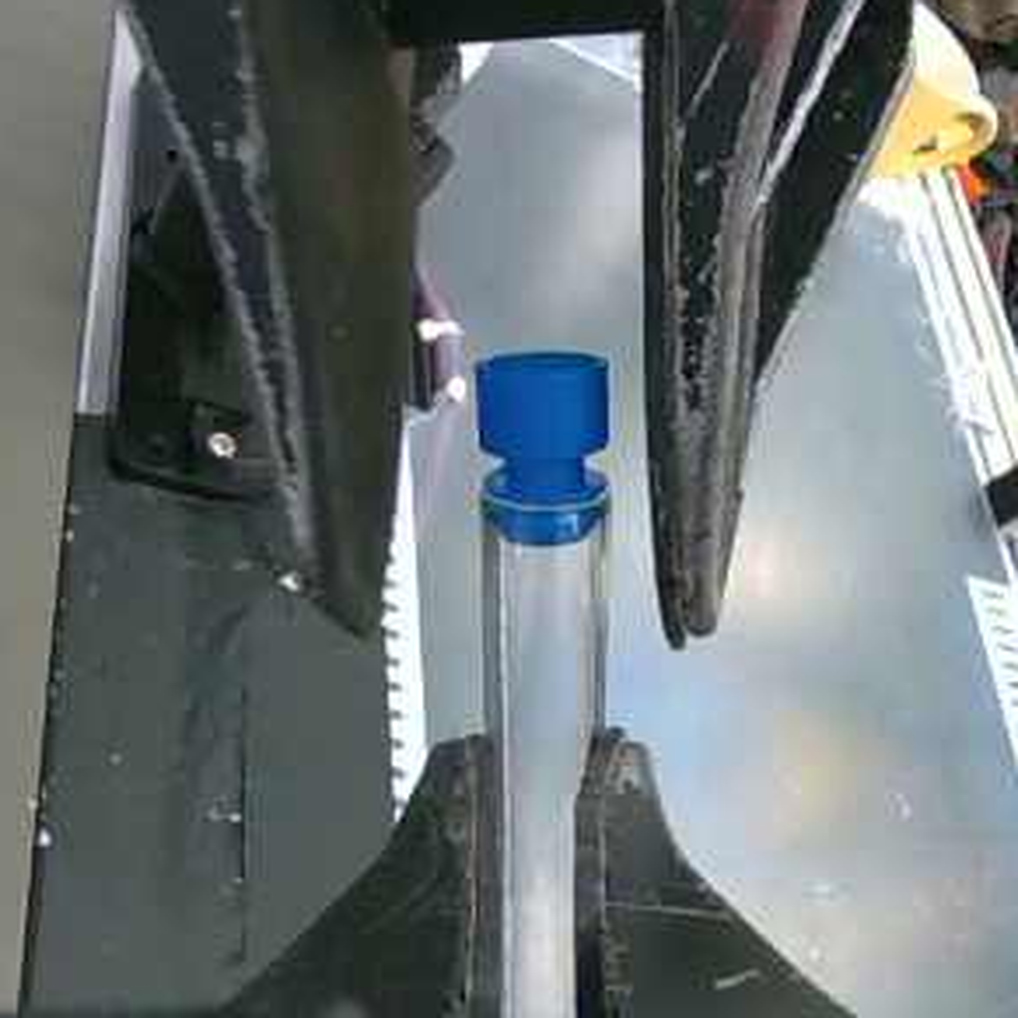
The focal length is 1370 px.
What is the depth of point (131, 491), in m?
0.46
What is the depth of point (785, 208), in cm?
14.9
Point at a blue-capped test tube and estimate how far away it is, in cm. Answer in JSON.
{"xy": [540, 404], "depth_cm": 12.5}
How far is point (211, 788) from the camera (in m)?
0.42
